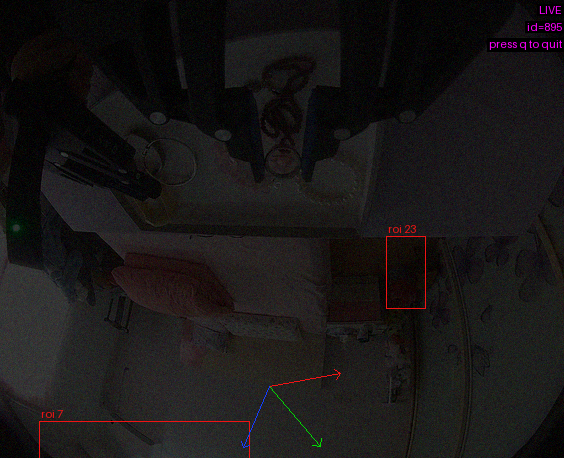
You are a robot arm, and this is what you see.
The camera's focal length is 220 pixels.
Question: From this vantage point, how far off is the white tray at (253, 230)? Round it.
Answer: ~27 centimetres

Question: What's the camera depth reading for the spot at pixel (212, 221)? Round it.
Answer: ~28 centimetres

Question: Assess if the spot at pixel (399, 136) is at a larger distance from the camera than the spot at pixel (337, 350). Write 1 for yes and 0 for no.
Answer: 0

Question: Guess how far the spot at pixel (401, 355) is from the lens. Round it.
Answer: ~136 centimetres

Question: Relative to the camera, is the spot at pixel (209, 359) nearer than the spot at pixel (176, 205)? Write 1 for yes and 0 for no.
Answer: 0

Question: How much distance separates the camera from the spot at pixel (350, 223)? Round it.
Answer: ~24 centimetres

